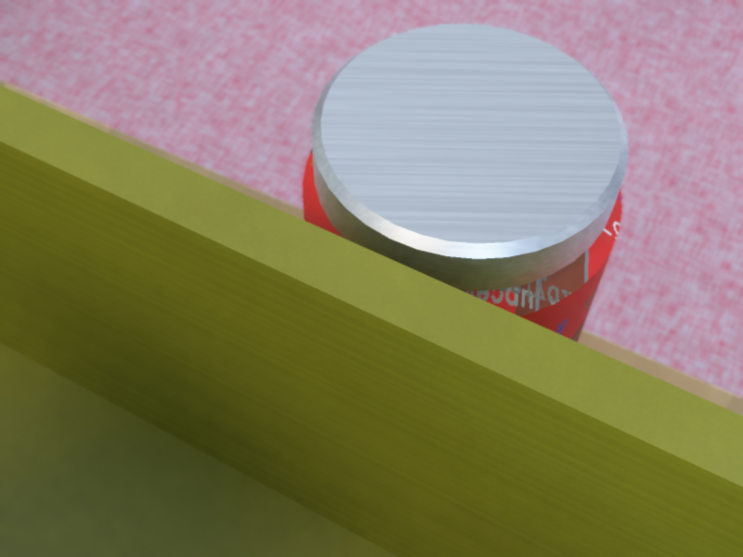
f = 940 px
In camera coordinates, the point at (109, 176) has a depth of eighteen centimetres.
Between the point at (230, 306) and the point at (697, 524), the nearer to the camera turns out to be the point at (697, 524).
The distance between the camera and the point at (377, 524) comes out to twenty-five centimetres.
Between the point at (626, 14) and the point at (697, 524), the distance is one hundred sixty-four centimetres.
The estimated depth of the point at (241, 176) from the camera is one hundred forty-four centimetres.
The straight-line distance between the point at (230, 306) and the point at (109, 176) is three centimetres.
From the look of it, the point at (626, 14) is one hundred sixty-seven centimetres from the camera.
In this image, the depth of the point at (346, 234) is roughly nineteen centimetres.
